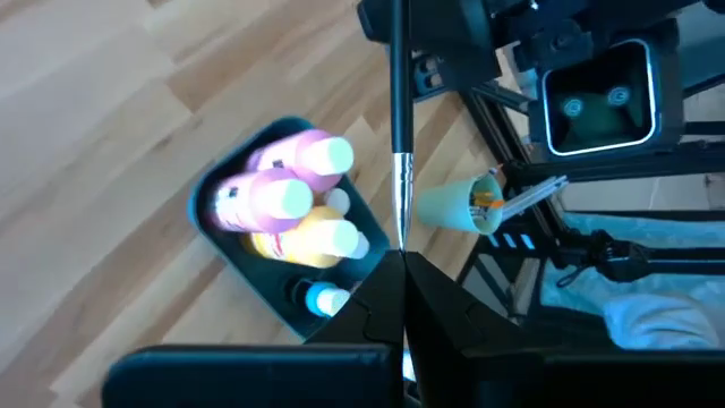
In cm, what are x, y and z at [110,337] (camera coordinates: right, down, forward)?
(-22.3, 11.4, 31.8)

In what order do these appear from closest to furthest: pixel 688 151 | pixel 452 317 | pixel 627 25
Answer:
pixel 452 317, pixel 627 25, pixel 688 151

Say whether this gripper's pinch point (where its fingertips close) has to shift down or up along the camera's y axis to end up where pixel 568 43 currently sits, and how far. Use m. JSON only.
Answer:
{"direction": "up", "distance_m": 0.088}

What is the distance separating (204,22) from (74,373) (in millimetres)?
343

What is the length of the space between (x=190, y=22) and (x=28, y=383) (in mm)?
343

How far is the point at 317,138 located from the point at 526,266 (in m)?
2.299

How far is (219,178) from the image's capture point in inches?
12.78

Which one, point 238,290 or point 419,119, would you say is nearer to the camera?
point 238,290

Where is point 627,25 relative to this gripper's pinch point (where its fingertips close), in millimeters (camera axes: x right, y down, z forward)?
(89, -87, 27)

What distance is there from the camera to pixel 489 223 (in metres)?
0.502

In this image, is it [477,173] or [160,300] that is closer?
[160,300]

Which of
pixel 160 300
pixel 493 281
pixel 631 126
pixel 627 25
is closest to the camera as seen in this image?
pixel 627 25

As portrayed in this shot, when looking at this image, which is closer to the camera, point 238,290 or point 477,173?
point 238,290

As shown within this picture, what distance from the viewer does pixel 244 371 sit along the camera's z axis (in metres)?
0.034

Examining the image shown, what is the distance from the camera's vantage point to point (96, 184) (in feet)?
1.028

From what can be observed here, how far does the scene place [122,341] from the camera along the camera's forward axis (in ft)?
1.062

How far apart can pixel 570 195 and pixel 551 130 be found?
310.2cm

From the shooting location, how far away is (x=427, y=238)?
1.888 feet

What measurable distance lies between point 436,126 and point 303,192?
1.302 ft

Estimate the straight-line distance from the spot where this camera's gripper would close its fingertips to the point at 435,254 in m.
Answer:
0.491

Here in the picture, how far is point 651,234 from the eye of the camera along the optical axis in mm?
1960

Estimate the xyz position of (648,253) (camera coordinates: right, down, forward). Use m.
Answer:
(0.534, 0.087, 0.683)

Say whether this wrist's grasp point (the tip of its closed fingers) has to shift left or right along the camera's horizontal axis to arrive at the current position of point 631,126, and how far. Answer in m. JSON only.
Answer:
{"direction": "right", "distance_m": 0.107}

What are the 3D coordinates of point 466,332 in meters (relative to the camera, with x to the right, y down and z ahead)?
(0.017, 0.021, 0.061)

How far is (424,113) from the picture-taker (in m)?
0.578

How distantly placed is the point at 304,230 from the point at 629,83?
0.716 ft

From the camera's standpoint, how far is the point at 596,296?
192.8 cm
